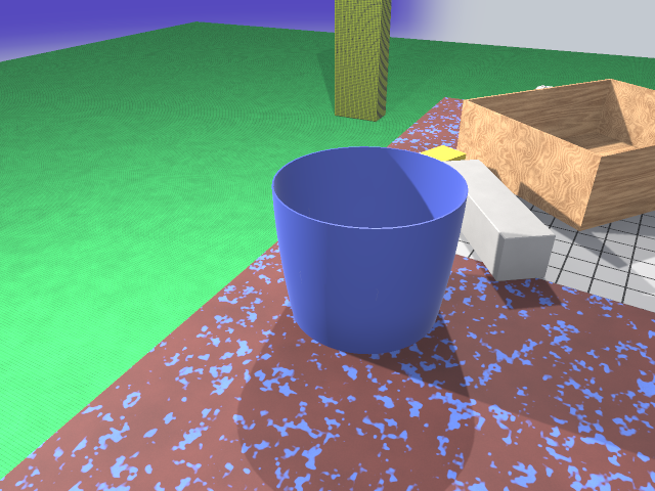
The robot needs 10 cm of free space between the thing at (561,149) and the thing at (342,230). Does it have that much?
Yes.
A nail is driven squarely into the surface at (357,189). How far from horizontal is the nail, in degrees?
4°.
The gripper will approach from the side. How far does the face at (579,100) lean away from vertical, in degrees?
0°.
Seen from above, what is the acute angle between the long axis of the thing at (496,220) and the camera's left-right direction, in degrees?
83°.
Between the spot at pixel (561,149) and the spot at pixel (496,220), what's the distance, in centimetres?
13 cm.
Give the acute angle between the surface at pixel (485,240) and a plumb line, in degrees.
0°.
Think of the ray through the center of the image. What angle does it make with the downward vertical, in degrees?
58°.
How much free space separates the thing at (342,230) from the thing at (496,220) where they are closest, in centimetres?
5 cm.
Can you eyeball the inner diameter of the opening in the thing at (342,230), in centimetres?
13 cm.
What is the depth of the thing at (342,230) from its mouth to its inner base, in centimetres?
11 cm.
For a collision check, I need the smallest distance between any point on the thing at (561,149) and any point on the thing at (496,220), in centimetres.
4 cm.
